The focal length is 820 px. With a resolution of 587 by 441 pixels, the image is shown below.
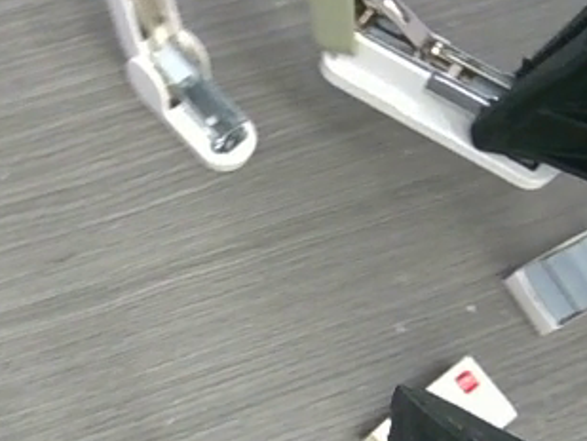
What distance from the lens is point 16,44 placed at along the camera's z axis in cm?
37.0

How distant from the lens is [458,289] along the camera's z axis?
37.5 cm

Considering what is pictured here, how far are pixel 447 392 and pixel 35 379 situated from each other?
16.5 centimetres

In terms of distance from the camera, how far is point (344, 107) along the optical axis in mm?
397

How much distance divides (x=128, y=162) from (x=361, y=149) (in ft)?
0.35

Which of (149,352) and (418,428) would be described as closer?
(418,428)

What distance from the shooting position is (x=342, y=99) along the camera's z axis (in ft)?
1.31

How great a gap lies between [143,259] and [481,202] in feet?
0.52

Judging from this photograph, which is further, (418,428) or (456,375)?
(456,375)

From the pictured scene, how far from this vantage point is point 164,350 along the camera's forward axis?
333 mm

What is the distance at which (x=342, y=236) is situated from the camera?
371mm

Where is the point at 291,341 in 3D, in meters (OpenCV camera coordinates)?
(-0.002, 0.051, 0.347)

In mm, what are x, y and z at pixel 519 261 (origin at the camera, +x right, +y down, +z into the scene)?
(99, 19, 386)

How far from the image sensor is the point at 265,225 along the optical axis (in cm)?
36.5

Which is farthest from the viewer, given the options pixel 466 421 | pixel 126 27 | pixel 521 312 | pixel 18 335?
pixel 521 312

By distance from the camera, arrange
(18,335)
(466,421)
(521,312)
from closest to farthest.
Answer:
(466,421), (18,335), (521,312)

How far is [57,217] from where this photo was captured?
13.53 inches

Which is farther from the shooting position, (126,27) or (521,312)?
(521,312)

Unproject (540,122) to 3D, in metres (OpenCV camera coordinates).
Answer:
(0.085, -0.034, 0.311)

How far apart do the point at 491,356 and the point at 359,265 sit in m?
0.07

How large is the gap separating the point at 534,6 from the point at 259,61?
0.481ft

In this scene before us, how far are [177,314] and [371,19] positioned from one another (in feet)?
0.46

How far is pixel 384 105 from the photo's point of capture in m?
0.34
